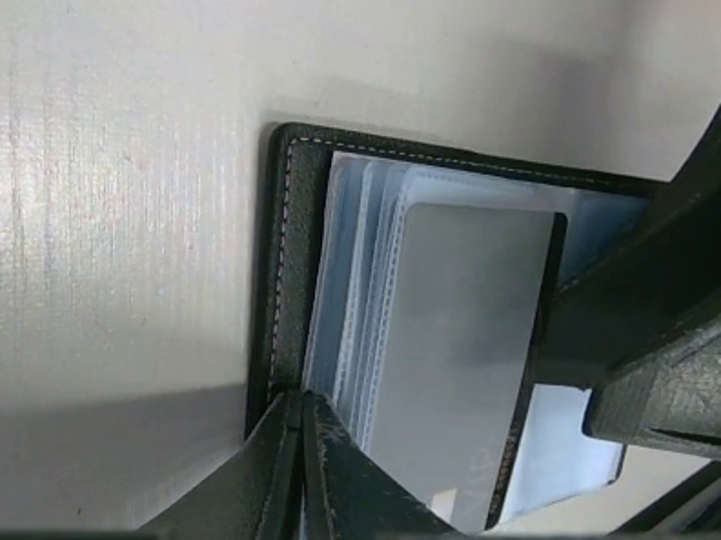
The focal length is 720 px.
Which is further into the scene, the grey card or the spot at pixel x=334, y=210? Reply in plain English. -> The more distant is the grey card.
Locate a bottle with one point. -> I don't see any bottle in this image.
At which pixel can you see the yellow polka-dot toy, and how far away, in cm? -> The camera can't see the yellow polka-dot toy from here.
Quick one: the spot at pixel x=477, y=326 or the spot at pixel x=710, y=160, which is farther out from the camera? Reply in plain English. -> It would be the spot at pixel x=710, y=160.
